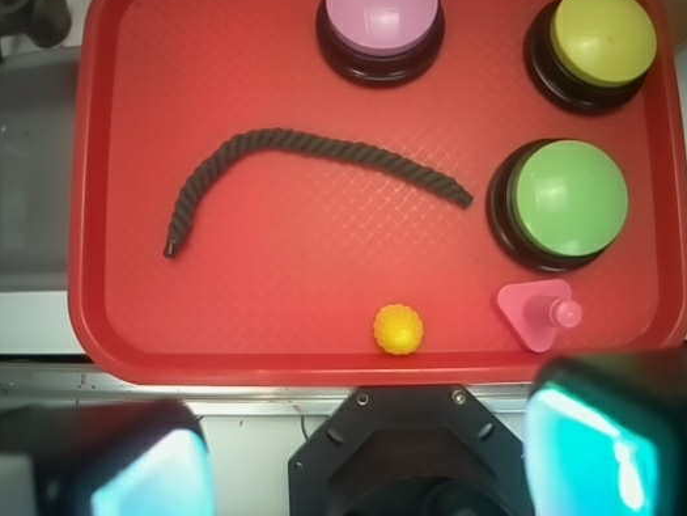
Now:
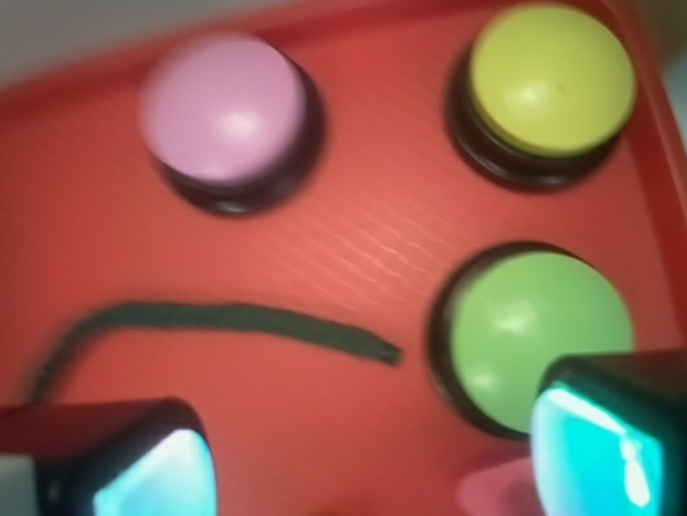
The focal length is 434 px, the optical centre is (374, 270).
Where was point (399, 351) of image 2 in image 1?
[471, 198]
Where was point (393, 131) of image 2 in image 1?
[488, 51]
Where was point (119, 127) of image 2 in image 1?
[287, 4]
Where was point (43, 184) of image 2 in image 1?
[219, 32]
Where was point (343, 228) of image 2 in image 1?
[443, 109]
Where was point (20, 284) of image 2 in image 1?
[189, 102]
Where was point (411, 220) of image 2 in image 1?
[491, 113]
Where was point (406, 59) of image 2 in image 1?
[504, 4]
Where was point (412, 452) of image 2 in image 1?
[466, 269]
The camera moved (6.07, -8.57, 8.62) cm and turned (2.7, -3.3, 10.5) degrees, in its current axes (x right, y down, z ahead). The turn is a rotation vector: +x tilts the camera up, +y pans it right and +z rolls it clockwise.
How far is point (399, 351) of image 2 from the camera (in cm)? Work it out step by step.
Same point in image 1: (471, 198)
Lens distortion: small
Without the rotation = (471, 198) rotated by (-2.7, 3.3, -10.5) degrees = (484, 199)
Parallax in y = 199 - 351 = -152 px
Pixels from centre = 199 - 270 = -71 px
Depth = (focal length × move down - pixels from centre × move ahead) / parallax = (434 × (-8.57) - (-71) × 8.62) / (-152) = (-3719.38 - (-612.02)) / (-152) = -3107.36 / (-152) = 20.4 cm
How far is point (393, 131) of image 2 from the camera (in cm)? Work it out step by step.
Same point in image 1: (488, 51)
Lens distortion: small
Without the rotation = (488, 51) rotated by (-2.7, 3.3, -10.5) degrees = (472, 54)
Parallax in x = 472 - 393 = 79 px
Pixels from centre = 472 - 374 = 98 px
Depth = (focal length × move right - pixels from centre × move ahead) / parallax = (434 × 6.07 - 98 × 8.62) / 79 = (2634.38 - 844.76) / 79 = 1789.62 / 79 = 22.7 cm
